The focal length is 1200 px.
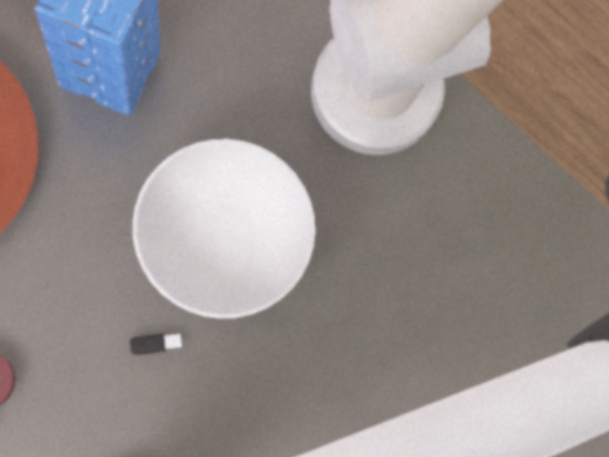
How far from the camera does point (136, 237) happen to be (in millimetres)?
1096

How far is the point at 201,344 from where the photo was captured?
1141mm

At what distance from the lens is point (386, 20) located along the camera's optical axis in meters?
0.95

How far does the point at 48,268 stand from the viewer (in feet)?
3.74

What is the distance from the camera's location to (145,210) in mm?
1120

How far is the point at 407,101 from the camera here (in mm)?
1124

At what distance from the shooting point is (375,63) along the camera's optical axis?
982 millimetres

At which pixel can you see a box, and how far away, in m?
(100, 24), 0.976 m

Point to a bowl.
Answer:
[224, 228]

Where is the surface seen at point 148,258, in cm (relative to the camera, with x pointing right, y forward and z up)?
(-14.6, 111.4, -2.8)

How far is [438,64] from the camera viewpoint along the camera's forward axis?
100.4 centimetres

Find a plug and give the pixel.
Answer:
[154, 343]

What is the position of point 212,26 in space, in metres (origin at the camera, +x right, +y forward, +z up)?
(-0.093, 1.203, 0.204)
